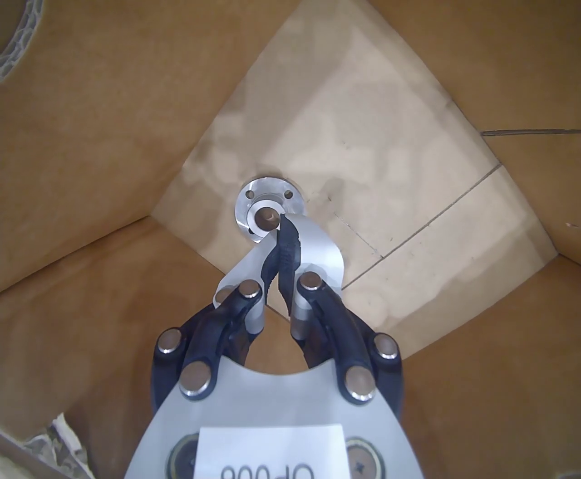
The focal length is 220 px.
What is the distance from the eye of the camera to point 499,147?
0.132 metres

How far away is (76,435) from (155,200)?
14.5cm

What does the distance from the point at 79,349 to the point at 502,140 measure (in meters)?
0.262

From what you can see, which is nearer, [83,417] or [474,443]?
[83,417]

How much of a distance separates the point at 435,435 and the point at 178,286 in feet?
0.766

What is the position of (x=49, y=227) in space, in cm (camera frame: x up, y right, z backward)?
(0.3, -10.4, -9.2)

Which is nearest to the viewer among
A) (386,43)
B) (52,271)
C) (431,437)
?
(52,271)

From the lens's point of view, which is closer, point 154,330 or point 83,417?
point 83,417

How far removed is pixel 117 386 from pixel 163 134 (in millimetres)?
130

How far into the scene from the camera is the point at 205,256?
0.652ft

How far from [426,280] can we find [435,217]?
0.058 metres

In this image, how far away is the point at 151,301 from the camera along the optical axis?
0.455 ft

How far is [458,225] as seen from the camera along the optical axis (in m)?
0.166

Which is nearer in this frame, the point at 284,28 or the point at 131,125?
the point at 131,125

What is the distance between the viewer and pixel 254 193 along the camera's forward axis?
6.60 inches

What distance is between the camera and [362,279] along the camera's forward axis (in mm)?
193

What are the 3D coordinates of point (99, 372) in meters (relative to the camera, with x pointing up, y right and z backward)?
(-0.065, -0.084, -0.096)

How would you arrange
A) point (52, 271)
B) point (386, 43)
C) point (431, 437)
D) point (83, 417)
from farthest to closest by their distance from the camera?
point (431, 437) → point (386, 43) → point (52, 271) → point (83, 417)

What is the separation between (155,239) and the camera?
17.4 centimetres

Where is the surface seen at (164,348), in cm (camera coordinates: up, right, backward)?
(-3.7, -3.8, -6.9)

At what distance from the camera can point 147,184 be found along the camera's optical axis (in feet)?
0.478

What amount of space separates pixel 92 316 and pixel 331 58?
0.205 m

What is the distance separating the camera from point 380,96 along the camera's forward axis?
140 millimetres
